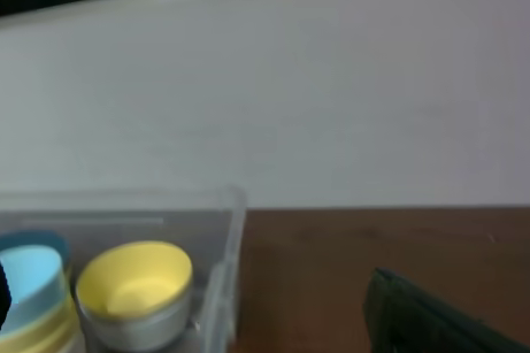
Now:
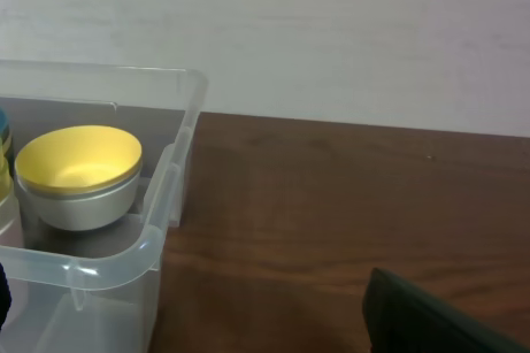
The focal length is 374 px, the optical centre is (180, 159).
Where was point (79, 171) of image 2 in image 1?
[135, 288]
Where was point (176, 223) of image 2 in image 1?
[233, 336]
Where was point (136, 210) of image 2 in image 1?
[193, 324]
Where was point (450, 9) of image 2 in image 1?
[473, 89]
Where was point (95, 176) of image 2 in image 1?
[151, 294]
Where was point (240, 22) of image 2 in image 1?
[270, 124]
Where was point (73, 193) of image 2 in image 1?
[132, 318]
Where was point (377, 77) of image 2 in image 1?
[415, 159]
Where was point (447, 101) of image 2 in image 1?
[497, 174]
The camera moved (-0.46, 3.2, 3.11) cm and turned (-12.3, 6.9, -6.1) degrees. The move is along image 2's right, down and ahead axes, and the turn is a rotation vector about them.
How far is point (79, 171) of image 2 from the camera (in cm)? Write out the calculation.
In image 1: (135, 288)
Lens distortion: small
Corrected for the turn = (135, 288) rotated by (12.3, -6.9, 6.1) degrees = (83, 197)
Parallax in y = 197 − 171 = 26 px
Pixels from centre = 197 − 159 = 38 px
Depth = (focal length × move down − pixels from centre × move ahead) / parallax = (374 × 3.2 − 38 × 3.11) / 26 = (1196.8 − 118.18) / 26 = 1078.62 / 26 = 41.5 cm
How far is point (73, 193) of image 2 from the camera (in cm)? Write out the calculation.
In image 1: (132, 318)
Lens distortion: small
Corrected for the turn = (132, 318) rotated by (12.3, -6.9, 6.1) degrees = (78, 225)
Parallax in y = 225 − 193 = 32 px
Pixels from centre = 225 − 159 = 66 px
Depth = (focal length × move down − pixels from centre × move ahead) / parallax = (374 × 3.2 − 66 × 3.11) / 32 = (1196.8 − 205.26) / 32 = 991.54 / 32 = 31.0 cm
